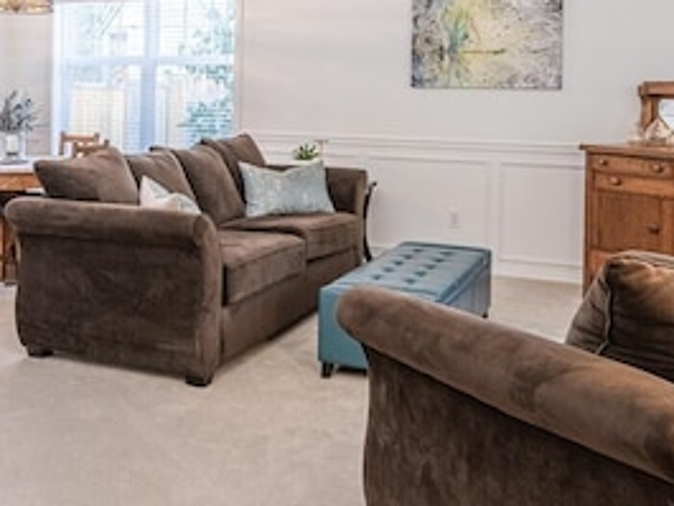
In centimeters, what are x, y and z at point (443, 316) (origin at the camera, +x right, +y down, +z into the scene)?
(24, 14, 190)

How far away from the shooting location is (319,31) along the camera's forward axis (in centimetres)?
646

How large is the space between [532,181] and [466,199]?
1.61ft

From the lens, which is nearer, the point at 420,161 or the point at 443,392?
the point at 443,392

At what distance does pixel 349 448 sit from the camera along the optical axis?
3.00 metres

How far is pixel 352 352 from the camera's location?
3713 mm

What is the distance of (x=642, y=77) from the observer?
18.2 feet

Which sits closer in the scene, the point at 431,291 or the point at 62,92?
the point at 431,291

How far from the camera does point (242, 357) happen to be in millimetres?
4028

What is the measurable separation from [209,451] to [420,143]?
12.2 feet

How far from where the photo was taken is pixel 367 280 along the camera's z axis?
3.80 meters

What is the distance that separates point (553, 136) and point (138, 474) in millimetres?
4005

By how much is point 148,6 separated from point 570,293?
4240mm

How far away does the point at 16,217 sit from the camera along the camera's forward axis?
150 inches

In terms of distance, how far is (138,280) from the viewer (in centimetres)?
365

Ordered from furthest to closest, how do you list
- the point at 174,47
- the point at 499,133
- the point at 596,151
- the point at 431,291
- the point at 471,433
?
the point at 174,47
the point at 499,133
the point at 596,151
the point at 431,291
the point at 471,433

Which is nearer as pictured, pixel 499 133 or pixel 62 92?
pixel 499 133

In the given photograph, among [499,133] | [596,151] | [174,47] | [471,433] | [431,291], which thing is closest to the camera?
[471,433]

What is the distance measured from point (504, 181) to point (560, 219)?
1.55ft

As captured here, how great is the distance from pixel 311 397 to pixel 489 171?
9.90 ft

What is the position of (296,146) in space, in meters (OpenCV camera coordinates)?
(-0.32, -0.83, 6.63)

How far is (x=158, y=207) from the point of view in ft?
12.4

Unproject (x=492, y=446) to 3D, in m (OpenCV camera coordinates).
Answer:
(0.32, 0.40, 1.78)
